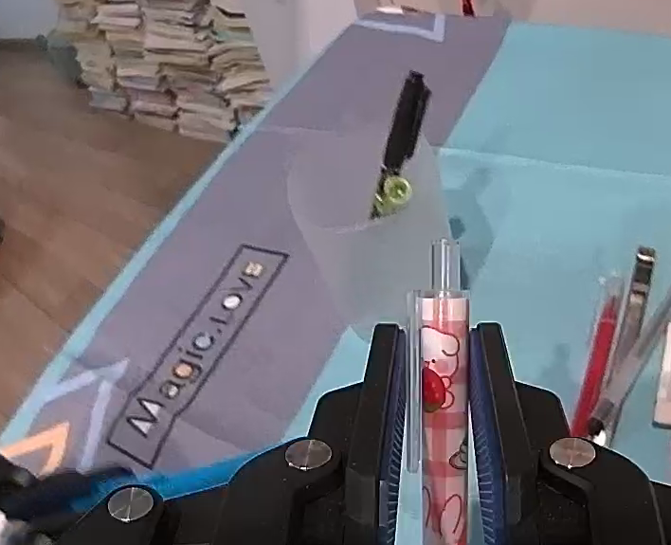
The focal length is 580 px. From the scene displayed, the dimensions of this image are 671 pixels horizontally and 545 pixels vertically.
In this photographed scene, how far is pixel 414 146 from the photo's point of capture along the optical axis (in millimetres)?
271

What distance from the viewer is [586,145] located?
36.5 centimetres

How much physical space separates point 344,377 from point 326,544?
0.239 m

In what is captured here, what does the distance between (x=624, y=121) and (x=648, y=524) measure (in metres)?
0.374

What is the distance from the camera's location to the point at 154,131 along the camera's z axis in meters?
1.553

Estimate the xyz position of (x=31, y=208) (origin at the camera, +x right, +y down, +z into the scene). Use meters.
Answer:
(-0.871, -0.148, 1.498)

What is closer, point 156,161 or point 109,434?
point 109,434

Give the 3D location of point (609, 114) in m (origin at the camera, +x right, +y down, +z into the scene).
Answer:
(0.197, -0.112, 0.377)

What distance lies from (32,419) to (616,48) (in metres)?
0.528

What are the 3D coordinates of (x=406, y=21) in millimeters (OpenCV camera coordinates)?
(65, -247, 537)

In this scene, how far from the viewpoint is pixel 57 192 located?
59.45 inches

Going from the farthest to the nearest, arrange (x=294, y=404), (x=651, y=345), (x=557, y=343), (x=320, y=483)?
(x=294, y=404) → (x=557, y=343) → (x=651, y=345) → (x=320, y=483)

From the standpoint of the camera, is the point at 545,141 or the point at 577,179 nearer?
the point at 577,179

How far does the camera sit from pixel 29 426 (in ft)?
1.119

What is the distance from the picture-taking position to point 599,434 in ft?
0.797

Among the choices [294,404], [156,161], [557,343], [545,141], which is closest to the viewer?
[557,343]

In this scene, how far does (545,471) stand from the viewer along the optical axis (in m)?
0.078

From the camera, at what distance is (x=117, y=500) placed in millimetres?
76

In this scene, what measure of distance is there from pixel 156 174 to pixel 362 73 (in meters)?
1.040

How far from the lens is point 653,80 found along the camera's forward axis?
387 millimetres

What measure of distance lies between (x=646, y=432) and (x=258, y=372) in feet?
0.679

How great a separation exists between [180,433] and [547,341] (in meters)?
0.205
